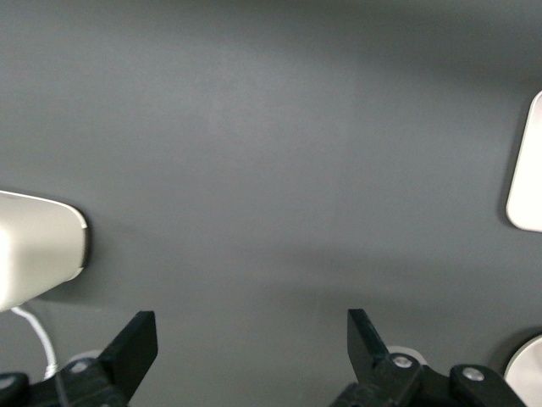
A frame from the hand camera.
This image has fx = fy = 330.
Q1. the depth at the spot at pixel (251, 342)?
A1. The spot at pixel (251, 342) sits about 57.5 centimeters away.

Q2. Measure the spot at pixel (251, 342) to the spot at pixel (239, 29), straight line.
A2. Roughly 51.7 centimeters.

Q3. Does the gap between the lens and the spot at pixel (130, 290) exceed 110 centimeters? (Y/N)
A3. N

